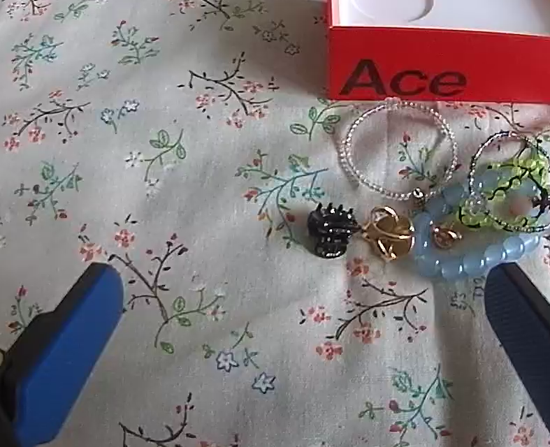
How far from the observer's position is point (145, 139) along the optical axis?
229mm

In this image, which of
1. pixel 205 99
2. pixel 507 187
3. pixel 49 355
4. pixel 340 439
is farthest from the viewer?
pixel 205 99

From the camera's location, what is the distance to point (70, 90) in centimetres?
24.4

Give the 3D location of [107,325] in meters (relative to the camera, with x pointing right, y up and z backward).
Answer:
(-0.043, -0.028, -0.104)

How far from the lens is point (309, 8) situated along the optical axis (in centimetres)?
26.8

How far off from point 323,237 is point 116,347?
109mm

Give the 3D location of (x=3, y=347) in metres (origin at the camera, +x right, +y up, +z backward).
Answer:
(-0.135, -0.068, -0.180)

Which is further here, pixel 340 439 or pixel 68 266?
pixel 68 266

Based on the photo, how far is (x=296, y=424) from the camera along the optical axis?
0.169 metres

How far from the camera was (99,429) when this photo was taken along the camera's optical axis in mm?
167

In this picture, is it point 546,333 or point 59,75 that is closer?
point 546,333

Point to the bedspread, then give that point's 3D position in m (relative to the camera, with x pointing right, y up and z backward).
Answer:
(179, 195), at (-0.049, 0.013, -0.218)

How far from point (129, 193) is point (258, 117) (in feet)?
0.268

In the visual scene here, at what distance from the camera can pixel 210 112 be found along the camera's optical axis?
0.755 ft

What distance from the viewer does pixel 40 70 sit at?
0.255 metres

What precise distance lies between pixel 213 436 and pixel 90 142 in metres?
0.167

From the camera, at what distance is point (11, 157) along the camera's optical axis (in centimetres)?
22.4

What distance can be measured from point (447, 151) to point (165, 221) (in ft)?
0.502
